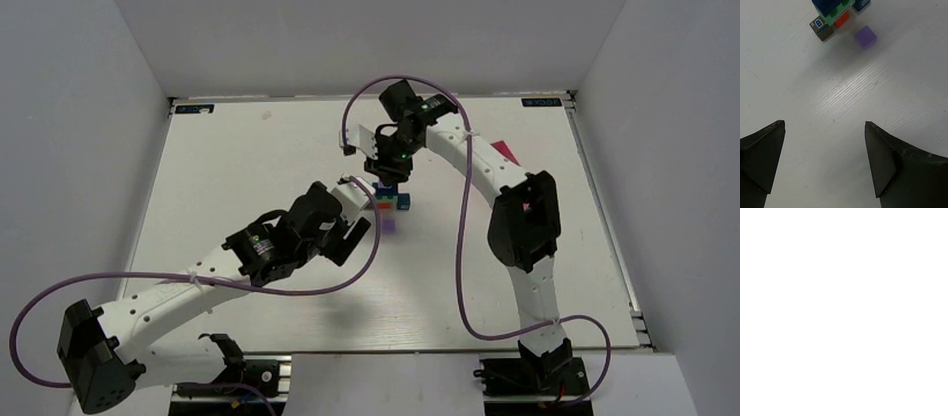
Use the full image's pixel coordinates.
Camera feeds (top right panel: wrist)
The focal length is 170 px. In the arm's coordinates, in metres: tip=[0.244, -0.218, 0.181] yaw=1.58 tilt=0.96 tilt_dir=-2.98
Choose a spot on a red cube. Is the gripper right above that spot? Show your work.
Red cube: pixel (841, 19)
Spot straight below the gripper: (847, 119)
Gap right in the image: about -0.005 m
Gap up in the image: about 0.182 m
Image right, in the arm's axes = (cos(yaw), sin(yaw)) = (cos(1.58), sin(1.58)) = (-0.009, 1.000)
Image up, in the arm's axes = (-sin(yaw), cos(yaw)) = (-1.000, -0.009)
Move = gap right * image right + gap up * image up = -0.005 * (-0.009, 1.000) + 0.182 * (-1.000, -0.009) = (-0.182, -0.007) m
New position = tip + move = (0.244, -0.218) + (-0.182, -0.007) = (0.062, -0.225) m
Length of the move = sqrt((-0.182)^2 + (-0.007)^2) = 0.182 m
Lined up (within 0.02 m)? 0.182 >= 0.02, so no
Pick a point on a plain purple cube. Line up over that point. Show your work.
Plain purple cube: pixel (865, 36)
Spot straight below the gripper: (847, 119)
Gap right in the image: about 0.036 m
Gap up in the image: about 0.147 m
Image right, in the arm's axes = (cos(yaw), sin(yaw)) = (cos(1.58), sin(1.58)) = (-0.009, 1.000)
Image up, in the arm's axes = (-sin(yaw), cos(yaw)) = (-1.000, -0.009)
Move = gap right * image right + gap up * image up = 0.036 * (-0.009, 1.000) + 0.147 * (-1.000, -0.009) = (-0.147, 0.035) m
New position = tip + move = (0.244, -0.218) + (-0.147, 0.035) = (0.097, -0.183) m
Length of the move = sqrt((-0.147)^2 + 0.035^2) = 0.151 m
Lined up before moving (within 0.02 m)? 0.151 >= 0.02, so no
